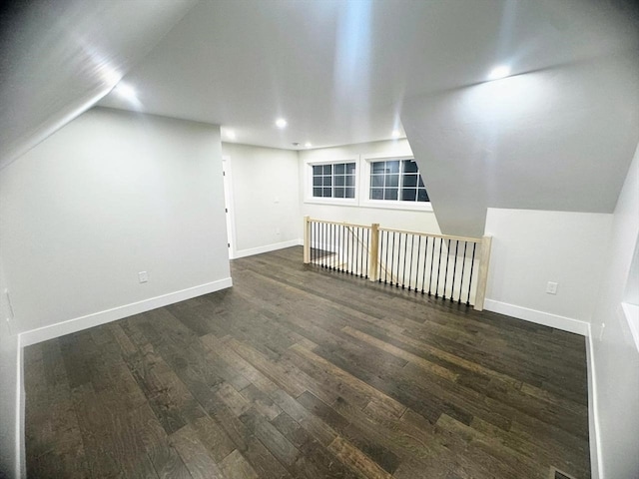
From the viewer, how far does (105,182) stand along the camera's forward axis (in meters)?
2.92

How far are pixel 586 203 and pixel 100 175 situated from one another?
500 cm

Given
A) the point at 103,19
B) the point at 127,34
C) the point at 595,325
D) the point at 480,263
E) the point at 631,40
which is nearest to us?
the point at 103,19

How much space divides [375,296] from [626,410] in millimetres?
2630

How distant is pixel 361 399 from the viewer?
76.5 inches

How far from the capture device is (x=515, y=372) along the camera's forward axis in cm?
222

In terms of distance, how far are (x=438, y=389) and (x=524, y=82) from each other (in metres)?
2.45

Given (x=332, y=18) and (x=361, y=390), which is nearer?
(x=332, y=18)

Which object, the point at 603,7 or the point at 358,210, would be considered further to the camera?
the point at 358,210

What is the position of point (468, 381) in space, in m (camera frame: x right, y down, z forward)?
(1.18, 1.12, 2.11)

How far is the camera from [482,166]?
285cm

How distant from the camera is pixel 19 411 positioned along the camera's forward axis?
5.78 ft

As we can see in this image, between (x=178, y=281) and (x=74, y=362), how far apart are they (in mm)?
1372

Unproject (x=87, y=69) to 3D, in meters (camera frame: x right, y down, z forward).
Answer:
(-0.92, -0.67, 1.06)

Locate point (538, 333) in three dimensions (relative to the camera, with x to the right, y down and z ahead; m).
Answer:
(2.31, 1.00, 2.82)

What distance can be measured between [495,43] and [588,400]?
2.54 m

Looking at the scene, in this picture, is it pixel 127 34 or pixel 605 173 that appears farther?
pixel 605 173

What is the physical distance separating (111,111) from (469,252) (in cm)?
510

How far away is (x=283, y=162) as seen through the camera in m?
6.18

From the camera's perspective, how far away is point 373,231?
4.27 meters

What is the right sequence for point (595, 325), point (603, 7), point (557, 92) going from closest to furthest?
1. point (603, 7)
2. point (557, 92)
3. point (595, 325)

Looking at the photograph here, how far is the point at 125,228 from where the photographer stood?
3.10 m

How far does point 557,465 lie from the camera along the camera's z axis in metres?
1.50
